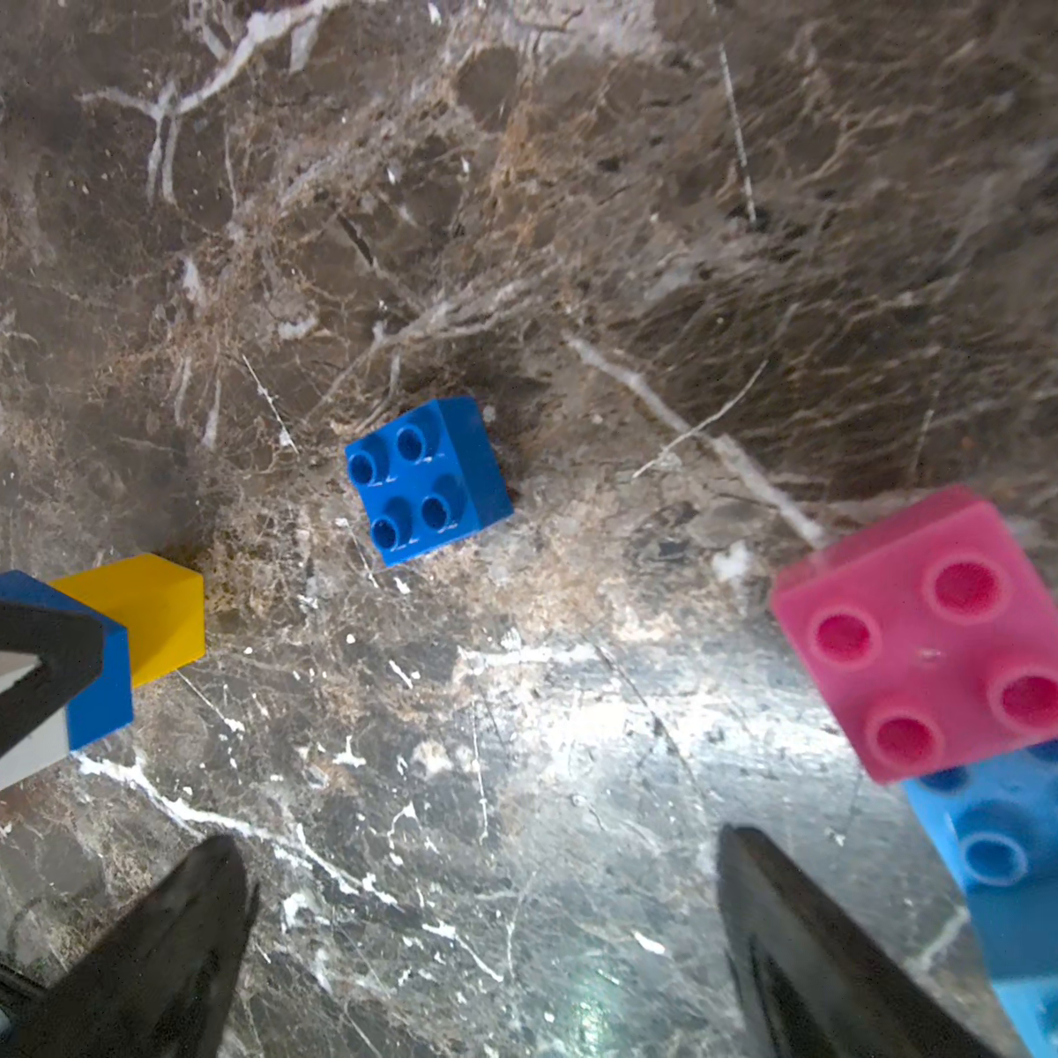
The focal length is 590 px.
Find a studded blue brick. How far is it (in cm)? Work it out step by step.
Position in the image: (423, 468)
Edges: (362, 501), (494, 454)
Apparent size = sqrt((494 - 362)**2 + (501 - 454)**2) = 140 px
Actual size ~ 3.6 cm
Distance = focal length * actual size / apparent size = 590 * 3.6 / 140 = 15.2 cm
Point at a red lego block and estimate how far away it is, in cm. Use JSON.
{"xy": [940, 651], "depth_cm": 8.6}
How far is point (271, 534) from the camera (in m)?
0.20
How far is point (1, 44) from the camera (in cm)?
21.7
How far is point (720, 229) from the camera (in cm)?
12.2
